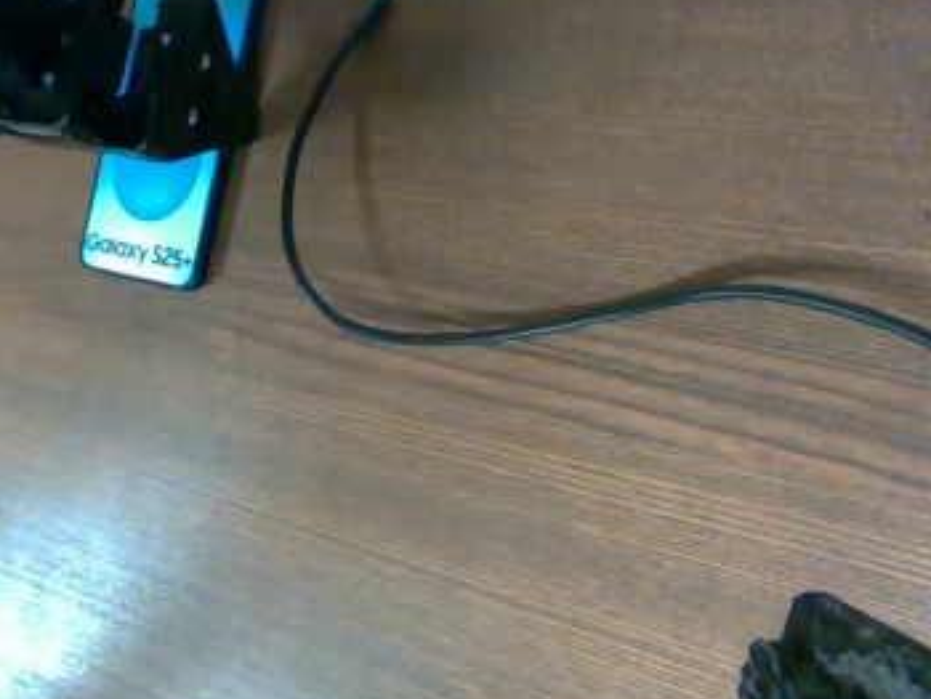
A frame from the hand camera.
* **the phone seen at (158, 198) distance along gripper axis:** 31 centimeters
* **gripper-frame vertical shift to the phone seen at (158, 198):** down: 4 centimeters
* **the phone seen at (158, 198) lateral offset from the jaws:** left: 10 centimeters
